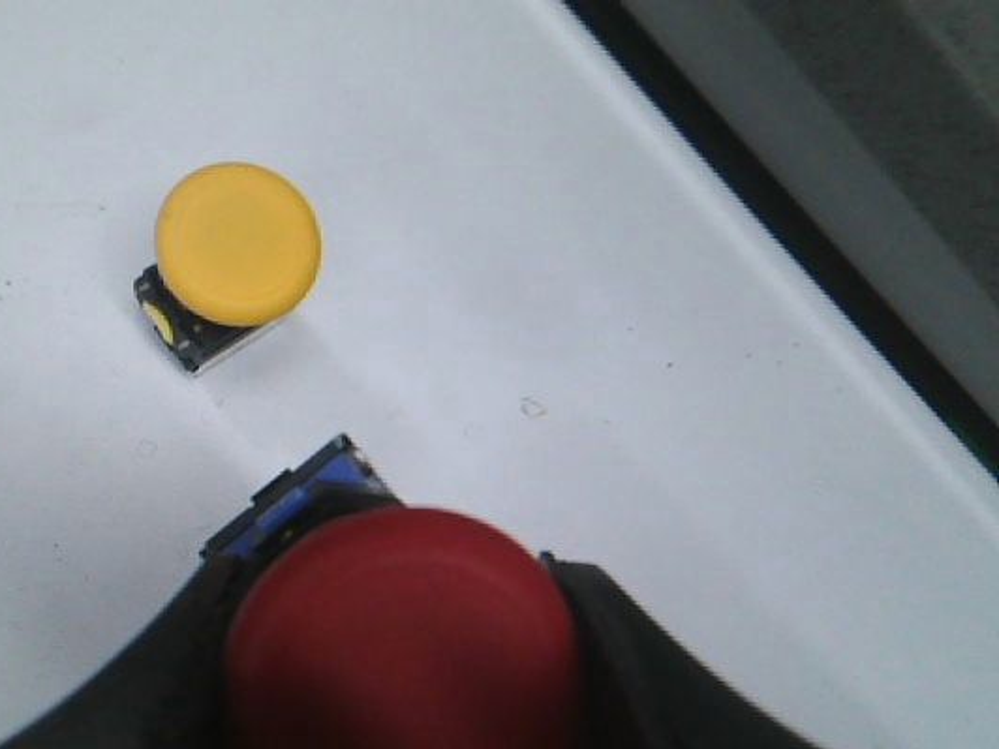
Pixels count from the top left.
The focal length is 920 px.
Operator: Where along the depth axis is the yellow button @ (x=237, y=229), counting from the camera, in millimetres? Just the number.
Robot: 213
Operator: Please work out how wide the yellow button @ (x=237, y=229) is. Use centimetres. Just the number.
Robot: 3.7
